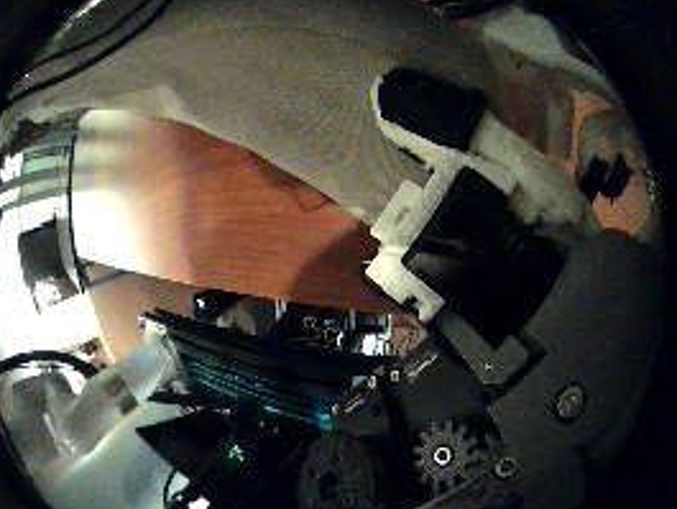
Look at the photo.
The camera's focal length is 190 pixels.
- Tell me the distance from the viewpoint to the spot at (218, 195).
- roughly 12.8 centimeters
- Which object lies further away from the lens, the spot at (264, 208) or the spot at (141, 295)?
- the spot at (141, 295)
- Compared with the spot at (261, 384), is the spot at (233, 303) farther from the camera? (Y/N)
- Y
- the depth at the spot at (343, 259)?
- roughly 12.0 centimeters
